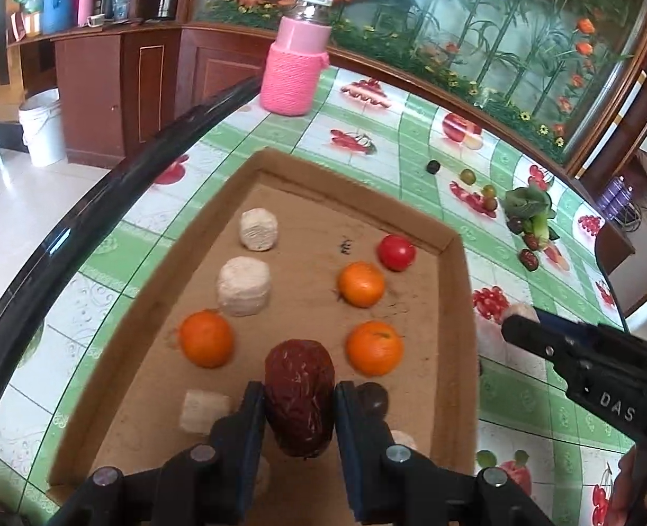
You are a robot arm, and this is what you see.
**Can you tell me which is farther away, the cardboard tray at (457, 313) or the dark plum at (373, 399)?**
I think the cardboard tray.

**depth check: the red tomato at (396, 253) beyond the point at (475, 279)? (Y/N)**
N.

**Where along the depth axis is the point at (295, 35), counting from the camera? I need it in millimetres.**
Estimated at 345 millimetres.

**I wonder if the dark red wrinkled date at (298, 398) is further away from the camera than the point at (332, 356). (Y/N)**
N.

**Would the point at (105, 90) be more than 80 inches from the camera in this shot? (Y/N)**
N.

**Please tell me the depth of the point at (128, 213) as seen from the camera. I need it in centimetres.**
Its depth is about 23.1 centimetres.

